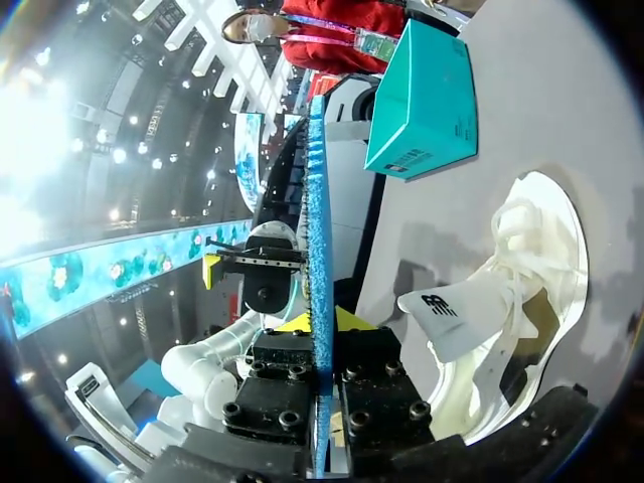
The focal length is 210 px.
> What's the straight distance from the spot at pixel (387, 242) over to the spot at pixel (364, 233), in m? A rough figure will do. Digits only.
1.9
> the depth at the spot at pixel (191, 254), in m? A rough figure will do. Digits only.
5.2
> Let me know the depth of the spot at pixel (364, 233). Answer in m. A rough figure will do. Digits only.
2.6
